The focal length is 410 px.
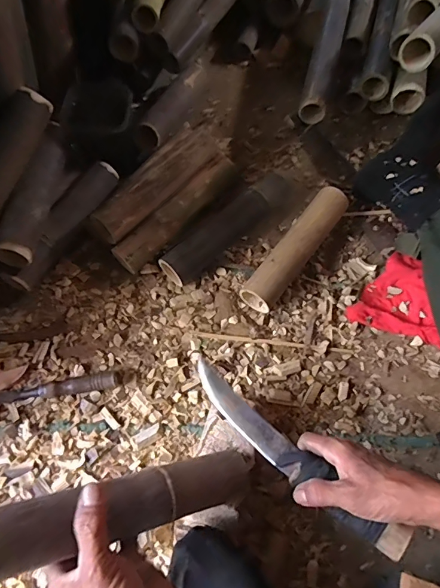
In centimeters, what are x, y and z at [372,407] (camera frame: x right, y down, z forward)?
(22.6, 16.8, 60.7)

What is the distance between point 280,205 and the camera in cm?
73.4

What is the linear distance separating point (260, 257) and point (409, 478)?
42.0cm

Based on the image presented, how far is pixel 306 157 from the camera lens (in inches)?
31.78

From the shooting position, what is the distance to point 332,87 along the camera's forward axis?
86.3 centimetres

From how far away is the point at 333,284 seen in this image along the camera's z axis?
2.259 feet

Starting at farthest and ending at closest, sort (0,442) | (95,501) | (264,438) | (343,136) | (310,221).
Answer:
(343,136) → (310,221) → (0,442) → (264,438) → (95,501)

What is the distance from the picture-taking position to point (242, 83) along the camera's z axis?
0.882 metres

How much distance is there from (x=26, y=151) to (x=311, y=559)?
2.332ft

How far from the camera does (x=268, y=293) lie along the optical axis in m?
0.616

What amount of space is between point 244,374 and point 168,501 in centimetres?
24.5

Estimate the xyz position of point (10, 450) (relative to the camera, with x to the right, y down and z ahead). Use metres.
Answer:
(-0.288, 0.215, 0.561)

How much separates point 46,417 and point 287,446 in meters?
0.347

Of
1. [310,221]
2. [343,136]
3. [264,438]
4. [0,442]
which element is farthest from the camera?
[343,136]

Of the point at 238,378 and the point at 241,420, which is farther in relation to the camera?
the point at 238,378

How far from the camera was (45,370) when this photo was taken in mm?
614

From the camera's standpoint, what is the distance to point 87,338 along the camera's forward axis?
63.5 cm

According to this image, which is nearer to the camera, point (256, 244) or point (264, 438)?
point (264, 438)

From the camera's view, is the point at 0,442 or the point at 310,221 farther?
the point at 310,221

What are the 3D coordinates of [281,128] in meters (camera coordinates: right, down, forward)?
(0.125, -0.336, 0.830)

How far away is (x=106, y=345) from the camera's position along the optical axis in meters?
0.636

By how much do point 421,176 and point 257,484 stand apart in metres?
0.553

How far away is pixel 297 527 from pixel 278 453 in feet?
0.430
